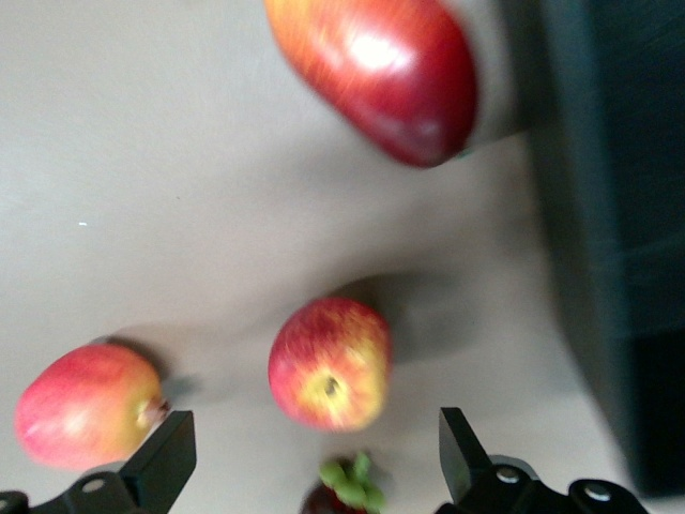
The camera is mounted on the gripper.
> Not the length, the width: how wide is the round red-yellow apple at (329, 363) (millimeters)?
66 mm wide.
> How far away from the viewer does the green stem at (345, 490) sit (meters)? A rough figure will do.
It's roughly 0.29 m from the lens.
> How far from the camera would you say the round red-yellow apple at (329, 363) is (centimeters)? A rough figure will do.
Estimated at 21 cm.
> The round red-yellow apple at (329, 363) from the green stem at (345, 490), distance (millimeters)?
approx 138 mm
